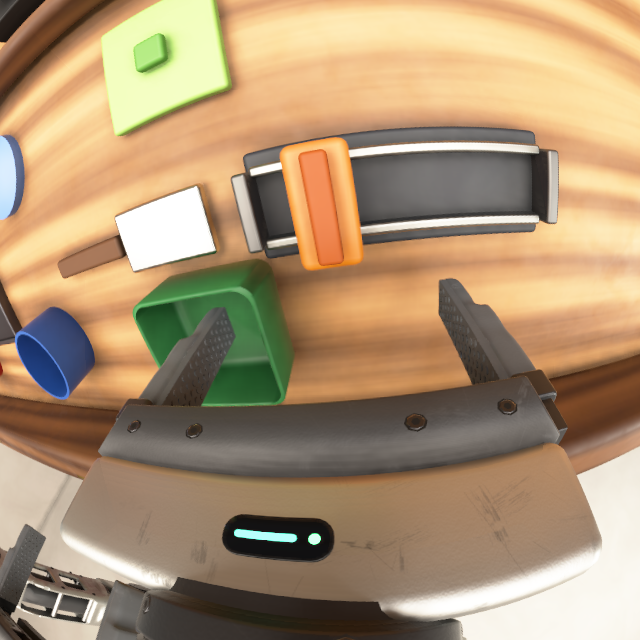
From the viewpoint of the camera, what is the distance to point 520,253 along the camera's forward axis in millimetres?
160

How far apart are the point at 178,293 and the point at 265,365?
0.283ft

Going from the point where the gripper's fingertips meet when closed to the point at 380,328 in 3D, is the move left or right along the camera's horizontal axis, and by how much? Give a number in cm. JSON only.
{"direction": "right", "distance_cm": 3.5}

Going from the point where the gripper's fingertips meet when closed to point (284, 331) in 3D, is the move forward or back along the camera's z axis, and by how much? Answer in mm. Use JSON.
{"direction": "forward", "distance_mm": 33}

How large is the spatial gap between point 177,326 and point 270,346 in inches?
3.29

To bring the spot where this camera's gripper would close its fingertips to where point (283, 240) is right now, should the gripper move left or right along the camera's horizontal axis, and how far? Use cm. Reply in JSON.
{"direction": "left", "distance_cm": 2.4}

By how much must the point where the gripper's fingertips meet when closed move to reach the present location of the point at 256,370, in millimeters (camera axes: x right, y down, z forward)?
(-50, 41, 53)

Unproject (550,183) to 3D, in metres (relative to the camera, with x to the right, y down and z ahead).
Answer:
(0.115, -0.068, 0.108)

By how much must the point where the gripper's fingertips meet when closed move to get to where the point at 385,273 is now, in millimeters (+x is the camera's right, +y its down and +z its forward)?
(34, -23, 23)

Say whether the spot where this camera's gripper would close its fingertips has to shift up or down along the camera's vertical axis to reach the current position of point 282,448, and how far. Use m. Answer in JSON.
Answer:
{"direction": "down", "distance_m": 0.032}

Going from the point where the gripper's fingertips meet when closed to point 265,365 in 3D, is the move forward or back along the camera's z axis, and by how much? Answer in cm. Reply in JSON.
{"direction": "forward", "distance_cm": 5.7}

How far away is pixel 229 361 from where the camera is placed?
0.215 metres

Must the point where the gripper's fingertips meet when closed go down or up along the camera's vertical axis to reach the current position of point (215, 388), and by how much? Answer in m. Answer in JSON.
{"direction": "down", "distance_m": 0.053}

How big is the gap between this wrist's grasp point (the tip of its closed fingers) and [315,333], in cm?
5.2

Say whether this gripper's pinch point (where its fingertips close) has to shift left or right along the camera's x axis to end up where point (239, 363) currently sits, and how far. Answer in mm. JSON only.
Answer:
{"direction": "left", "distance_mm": 65}

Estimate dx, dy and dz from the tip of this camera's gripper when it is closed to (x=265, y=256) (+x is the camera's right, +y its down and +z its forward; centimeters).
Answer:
(-3.8, -3.3, 2.3)

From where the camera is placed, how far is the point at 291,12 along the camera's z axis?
0.325 feet

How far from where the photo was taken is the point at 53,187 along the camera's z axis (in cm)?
15.1

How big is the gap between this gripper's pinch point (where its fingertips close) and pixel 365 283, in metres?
0.039

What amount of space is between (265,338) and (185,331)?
0.086 meters
